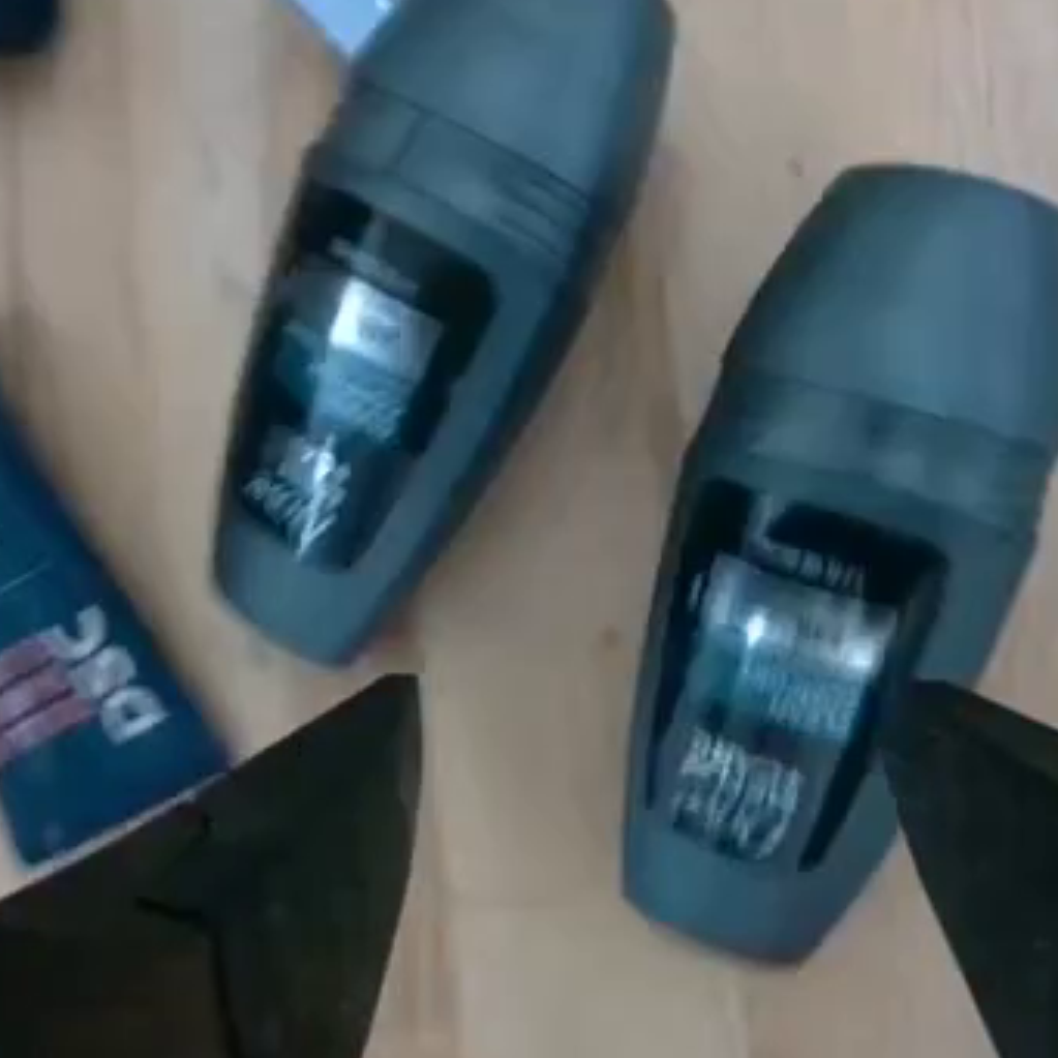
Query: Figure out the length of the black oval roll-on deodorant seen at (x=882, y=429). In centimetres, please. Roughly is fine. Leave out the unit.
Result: 11
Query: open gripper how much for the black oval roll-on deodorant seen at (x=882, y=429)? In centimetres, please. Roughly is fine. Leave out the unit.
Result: 4
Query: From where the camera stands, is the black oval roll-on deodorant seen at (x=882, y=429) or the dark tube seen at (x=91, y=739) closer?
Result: black oval roll-on deodorant
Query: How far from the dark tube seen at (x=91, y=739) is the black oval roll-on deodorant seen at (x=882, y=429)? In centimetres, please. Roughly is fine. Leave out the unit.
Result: 14
